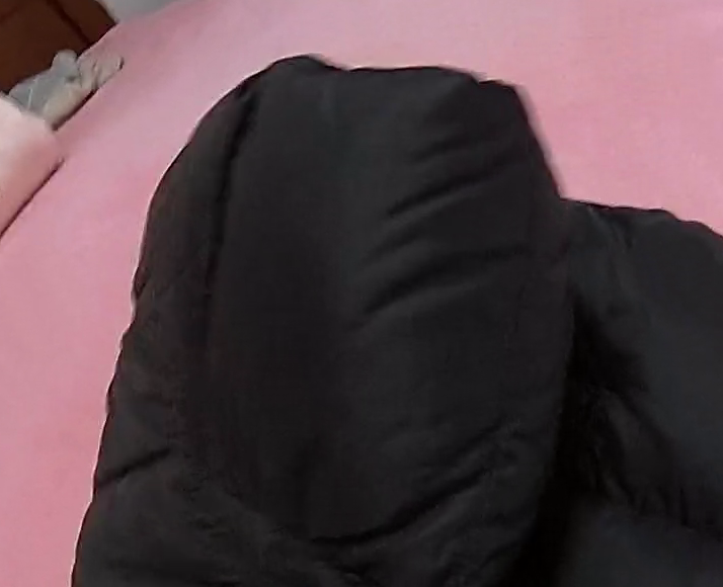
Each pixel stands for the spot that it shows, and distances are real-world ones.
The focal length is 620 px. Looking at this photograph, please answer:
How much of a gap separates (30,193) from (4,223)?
0.07 meters

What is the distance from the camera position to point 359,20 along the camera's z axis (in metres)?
0.79

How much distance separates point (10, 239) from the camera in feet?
2.91

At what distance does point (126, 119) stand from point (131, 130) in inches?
3.17

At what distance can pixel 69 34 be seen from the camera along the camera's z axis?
154.4 cm

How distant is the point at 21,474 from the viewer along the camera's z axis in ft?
1.49

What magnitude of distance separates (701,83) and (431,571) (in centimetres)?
43.7

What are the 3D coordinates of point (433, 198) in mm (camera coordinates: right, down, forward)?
(13, -18, 115)

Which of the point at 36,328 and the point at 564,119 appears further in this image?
the point at 36,328

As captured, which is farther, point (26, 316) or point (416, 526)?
point (26, 316)

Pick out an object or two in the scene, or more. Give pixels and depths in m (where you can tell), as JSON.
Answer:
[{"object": "black puffy jacket", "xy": [369, 316]}, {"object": "wooden nightstand", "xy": [24, 13], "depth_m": 1.429}]

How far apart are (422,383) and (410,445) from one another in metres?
0.01

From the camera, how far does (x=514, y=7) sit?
620mm

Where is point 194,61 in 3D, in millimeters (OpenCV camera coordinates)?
(-294, -429, 1040)

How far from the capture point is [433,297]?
110mm

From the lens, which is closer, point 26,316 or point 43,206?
point 26,316

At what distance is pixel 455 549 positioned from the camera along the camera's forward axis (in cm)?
10.2

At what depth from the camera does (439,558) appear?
102mm
